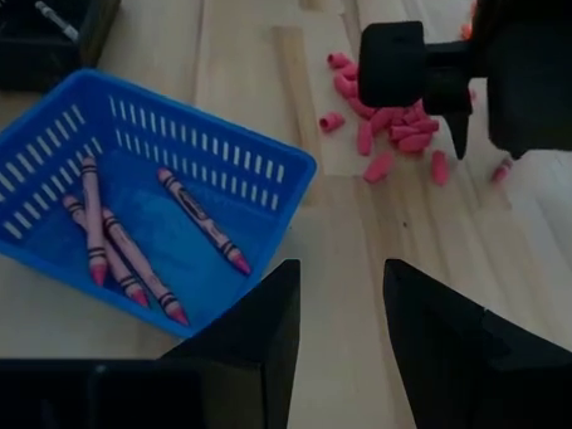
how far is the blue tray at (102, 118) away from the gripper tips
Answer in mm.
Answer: Distance from the claw tips to the blue tray at (102, 118) is estimated at 213 millimetres.
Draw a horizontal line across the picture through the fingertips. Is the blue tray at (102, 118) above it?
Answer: Yes.
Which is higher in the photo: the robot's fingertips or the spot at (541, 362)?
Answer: The robot's fingertips are higher in the photo.
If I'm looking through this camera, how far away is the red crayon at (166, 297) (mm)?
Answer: Measured from the camera, the red crayon at (166, 297) is 217 millimetres away.
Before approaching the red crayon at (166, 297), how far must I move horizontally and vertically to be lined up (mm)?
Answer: The sideways and vertical offset from the gripper's axis to the red crayon at (166, 297) is 85 millimetres left and 66 millimetres down.
